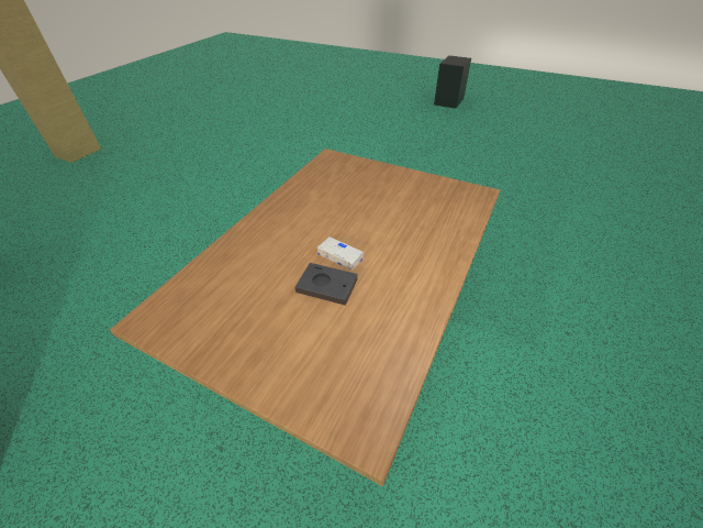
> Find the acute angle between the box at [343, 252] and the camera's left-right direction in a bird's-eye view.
35 degrees.
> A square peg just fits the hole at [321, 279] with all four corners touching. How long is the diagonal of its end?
1.9 inches.
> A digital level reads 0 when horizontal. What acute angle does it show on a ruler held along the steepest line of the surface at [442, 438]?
0 degrees.
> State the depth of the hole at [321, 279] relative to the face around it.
0.5 inches.
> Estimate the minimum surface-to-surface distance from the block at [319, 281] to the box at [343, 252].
1.1 inches.
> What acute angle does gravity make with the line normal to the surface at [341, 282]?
1 degree.
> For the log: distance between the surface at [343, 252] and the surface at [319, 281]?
4.6 inches.
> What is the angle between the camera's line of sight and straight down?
46 degrees.
